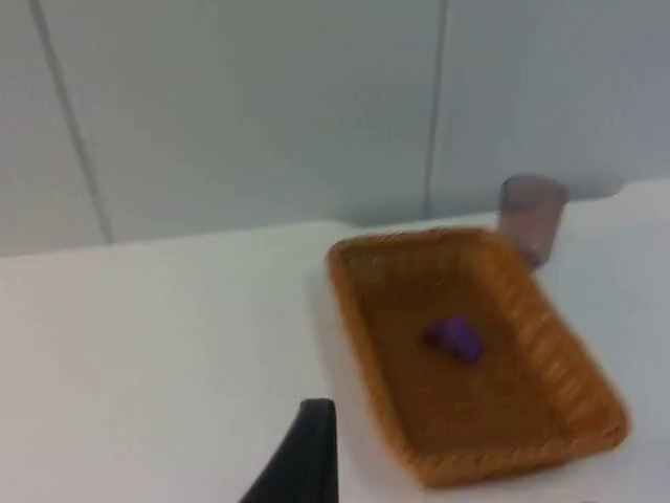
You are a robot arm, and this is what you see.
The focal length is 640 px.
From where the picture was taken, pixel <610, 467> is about 0.546 meters away.
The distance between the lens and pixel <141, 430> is 0.568 meters.
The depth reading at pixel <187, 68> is 0.691 meters.
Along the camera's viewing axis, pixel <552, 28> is 0.731 meters out.
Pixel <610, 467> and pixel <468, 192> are 0.413 meters apart.
